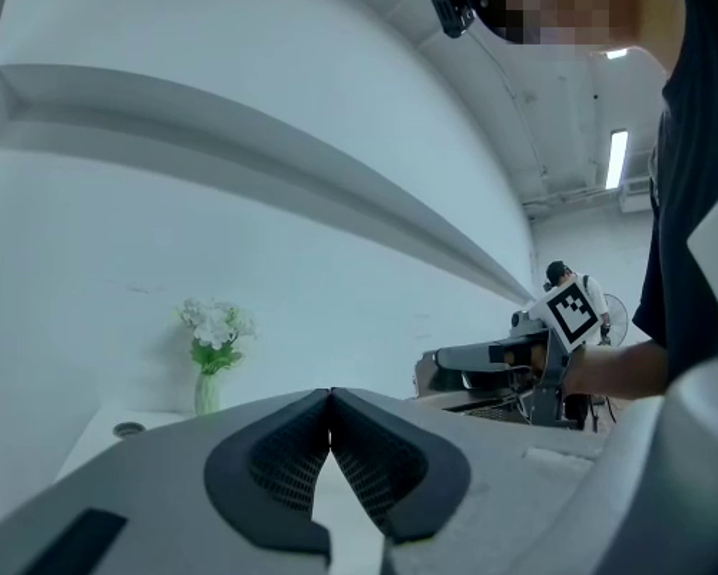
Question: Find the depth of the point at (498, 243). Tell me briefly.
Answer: The point at (498, 243) is at a depth of 160.3 cm.

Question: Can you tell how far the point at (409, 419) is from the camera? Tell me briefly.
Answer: From where the picture was taken, the point at (409, 419) is about 7.5 cm away.

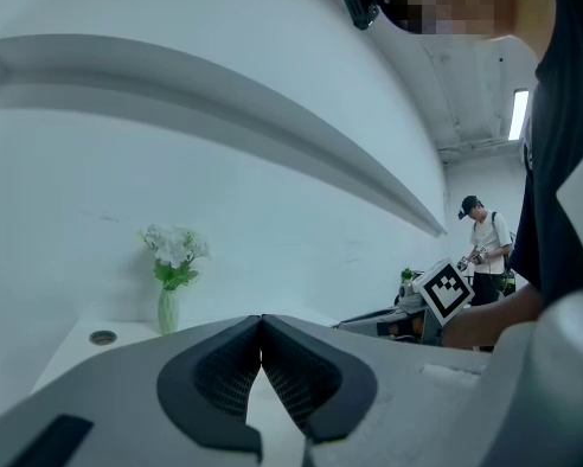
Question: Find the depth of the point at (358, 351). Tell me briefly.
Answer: The point at (358, 351) is at a depth of 6.6 cm.

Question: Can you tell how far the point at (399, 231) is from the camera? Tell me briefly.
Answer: From where the picture was taken, the point at (399, 231) is about 152.0 cm away.

